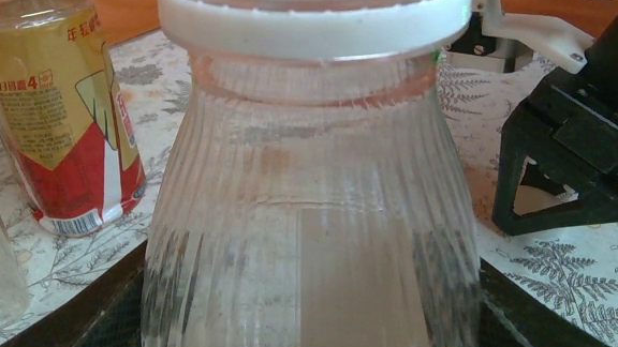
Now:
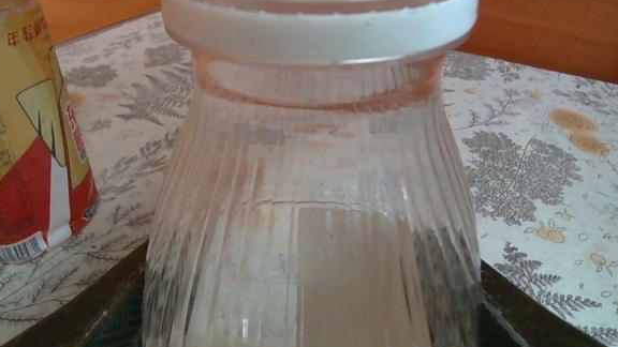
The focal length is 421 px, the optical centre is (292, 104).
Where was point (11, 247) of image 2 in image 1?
[72, 222]
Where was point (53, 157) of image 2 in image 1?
[106, 141]
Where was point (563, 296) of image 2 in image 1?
[596, 278]
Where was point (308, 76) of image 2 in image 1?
moved
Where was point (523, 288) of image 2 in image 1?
[551, 272]
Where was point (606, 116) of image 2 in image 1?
out of view
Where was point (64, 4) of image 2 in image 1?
[115, 10]
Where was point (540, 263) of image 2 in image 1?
[573, 247]
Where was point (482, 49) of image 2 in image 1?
hidden
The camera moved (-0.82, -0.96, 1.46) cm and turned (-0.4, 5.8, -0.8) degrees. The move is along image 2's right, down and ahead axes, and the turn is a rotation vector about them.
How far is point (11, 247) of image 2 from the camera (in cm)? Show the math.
Same point in image 1: (72, 222)
Lens distortion: small
With the camera's turn undone = (72, 222) rotated by (0.4, -5.8, 0.8) degrees = (13, 222)
Shift in y = 222 − 247 = -25 px
Pixels from centre = 222 − 104 = 118 px
Depth = (focal length × move down − pixels from centre × move ahead) ÷ shift = (421 × (-0.96) − 118 × 1.46) ÷ (-25) = (-404.16 − 172.28) ÷ (-25) = -576.44 ÷ (-25) = 23.1 cm
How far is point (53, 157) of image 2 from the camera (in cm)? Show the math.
Same point in image 1: (106, 141)
Lens distortion: small
With the camera's turn undone = (106, 141) rotated by (0.4, -5.8, 0.8) degrees = (52, 137)
Shift in y = 137 − 157 = -20 px
Pixels from centre = 137 − 104 = 33 px
Depth = (focal length × move down − pixels from centre × move ahead) ÷ shift = (421 × (-0.96) − 33 × 1.46) ÷ (-20) = (-404.16 − 48.18) ÷ (-20) = -452.34 ÷ (-20) = 22.6 cm
